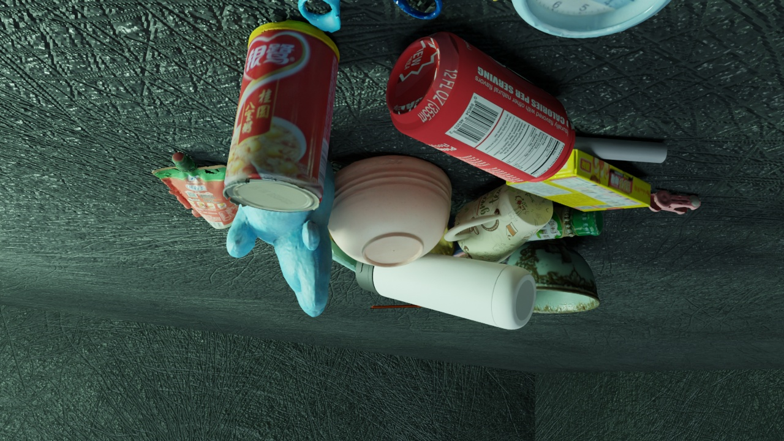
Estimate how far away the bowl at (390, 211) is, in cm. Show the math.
Edge pixels: (330, 212), (450, 212)
Actual span across the line of sight ≈ 13.3 cm
Span in the image = 450 − 330 = 120 px
Focal length ≈ 560 px
Distance = focal length × actual span ÷ span in the image = 560 × 13.3 ÷ 120 = 62.1 cm
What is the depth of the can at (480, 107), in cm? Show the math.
Edge pixels: (393, 65), (571, 153)
Actual span across the line of sight ≈ 14.8 cm
Span in the image = √((571 − 393)² + (153 − 65)²) = 199 px
Distance = focal length × actual span ÷ span in the image = 560 × 14.8 ÷ 199 = 41.6 cm
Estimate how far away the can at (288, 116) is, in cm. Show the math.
Edge pixels: (294, 20), (269, 210)
Actual span across the line of sight ≈ 13.6 cm
Span in the image = √((294 − 269)² + (210 − 20)²) = 192 px
Distance = focal length × actual span ÷ span in the image = 560 × 13.6 ÷ 192 = 39.7 cm
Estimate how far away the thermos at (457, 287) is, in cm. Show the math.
Edge pixels: (357, 265), (533, 309)
Actual span across the line of sight ≈ 22.0 cm
Span in the image = √((533 − 357)² + (309 − 265)²) = 181 px
Distance = focal length × actual span ÷ span in the image = 560 × 22.0 ÷ 181 = 68.1 cm
